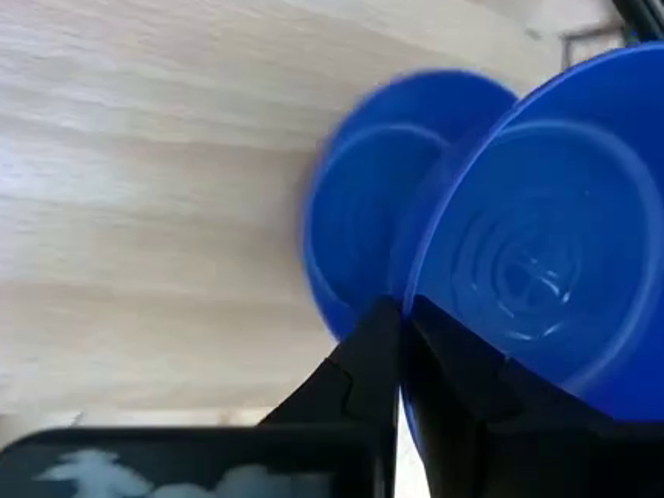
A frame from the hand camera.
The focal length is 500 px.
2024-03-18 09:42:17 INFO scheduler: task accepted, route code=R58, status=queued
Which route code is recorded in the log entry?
R58
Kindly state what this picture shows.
The picture shows a black gripper at the rim of a blue cup-like container, with a second blue container behind it on a light wooden surface.
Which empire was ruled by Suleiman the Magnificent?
The Ottoman Empire
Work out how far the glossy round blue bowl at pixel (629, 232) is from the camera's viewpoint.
15.1 centimetres
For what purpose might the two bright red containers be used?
The containers are blue, not red.
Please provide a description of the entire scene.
Two round, open blue containers resembling cups or bowls are seen from above, with the nearer one partly overlapping the other. The black jaws of a gripper are at the rim of the nearer container. Beneath them is a light wooden surface, and some blurry dark items appear in the upper right corner.
